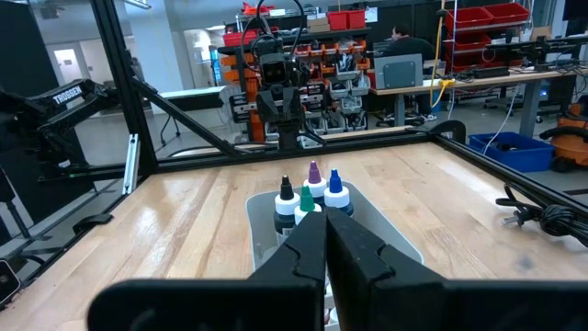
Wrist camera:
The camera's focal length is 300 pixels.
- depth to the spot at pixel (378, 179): 0.578 m
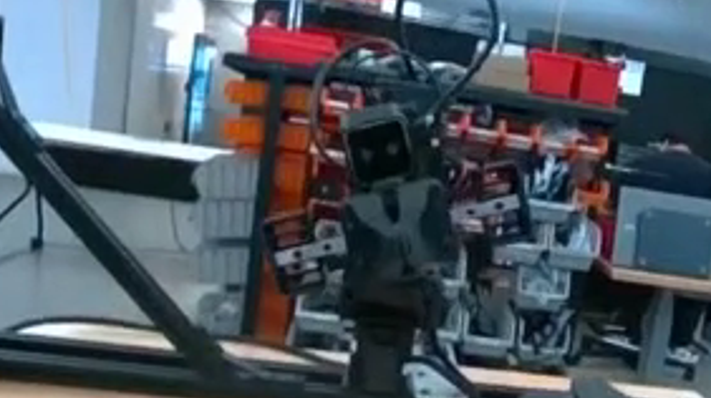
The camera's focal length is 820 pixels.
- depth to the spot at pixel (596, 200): 2.303 m
